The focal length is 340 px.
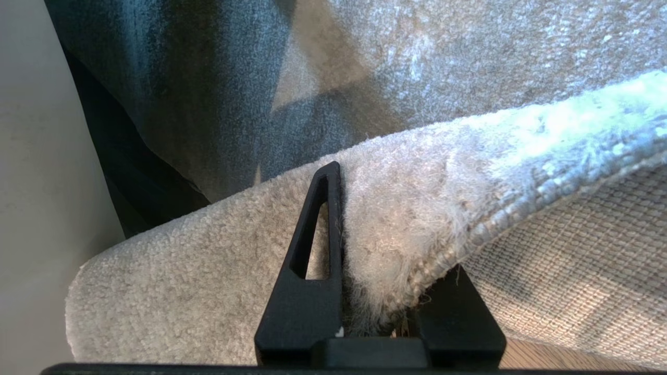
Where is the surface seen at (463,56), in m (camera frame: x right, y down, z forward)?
(0.070, -0.075, 0.185)

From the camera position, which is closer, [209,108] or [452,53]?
[452,53]

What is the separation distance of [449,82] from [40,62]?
0.194m

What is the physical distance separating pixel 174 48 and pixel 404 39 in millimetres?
273

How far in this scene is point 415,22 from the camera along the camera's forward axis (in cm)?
19.1

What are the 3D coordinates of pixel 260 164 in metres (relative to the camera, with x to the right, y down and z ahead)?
(-0.085, -0.028, 0.356)

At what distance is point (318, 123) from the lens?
0.908 feet

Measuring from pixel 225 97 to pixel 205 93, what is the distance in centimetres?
3.7

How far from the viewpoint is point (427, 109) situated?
0.214 metres

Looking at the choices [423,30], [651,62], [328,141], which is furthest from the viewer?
[328,141]

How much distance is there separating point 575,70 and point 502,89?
1.32 inches

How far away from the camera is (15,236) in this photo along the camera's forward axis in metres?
0.149

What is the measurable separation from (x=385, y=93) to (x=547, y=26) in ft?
0.323

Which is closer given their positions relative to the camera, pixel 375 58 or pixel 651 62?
pixel 651 62

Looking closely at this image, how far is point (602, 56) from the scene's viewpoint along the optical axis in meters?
0.149

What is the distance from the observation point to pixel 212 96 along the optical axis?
35.5 centimetres

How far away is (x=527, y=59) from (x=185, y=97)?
0.357m

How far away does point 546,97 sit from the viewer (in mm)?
172

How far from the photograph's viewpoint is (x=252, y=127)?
335 mm

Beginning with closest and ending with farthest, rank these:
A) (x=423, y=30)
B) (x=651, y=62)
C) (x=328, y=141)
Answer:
(x=651, y=62)
(x=423, y=30)
(x=328, y=141)

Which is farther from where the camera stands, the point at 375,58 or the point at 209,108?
the point at 209,108

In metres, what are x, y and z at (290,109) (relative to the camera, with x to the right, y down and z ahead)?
(-0.043, -0.070, 0.289)

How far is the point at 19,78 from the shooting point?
115 millimetres
